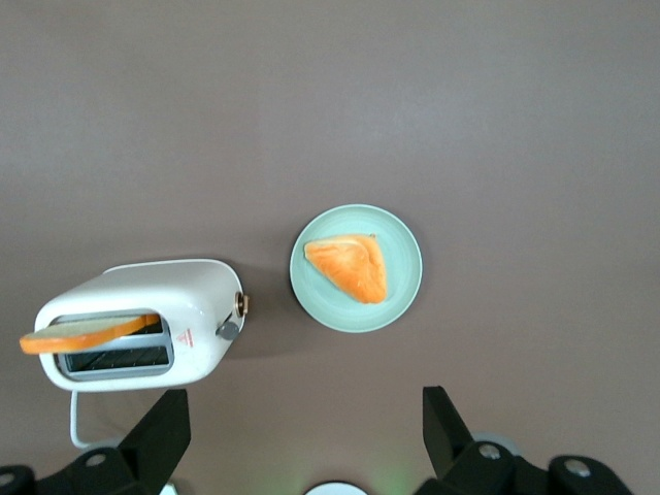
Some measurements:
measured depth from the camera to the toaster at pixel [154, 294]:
47.3 centimetres
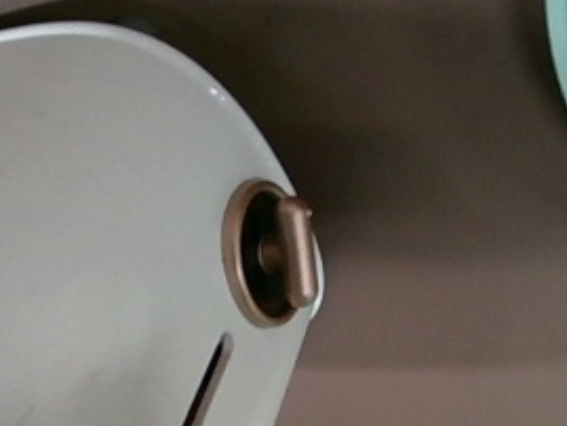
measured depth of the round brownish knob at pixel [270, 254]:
21.5 centimetres
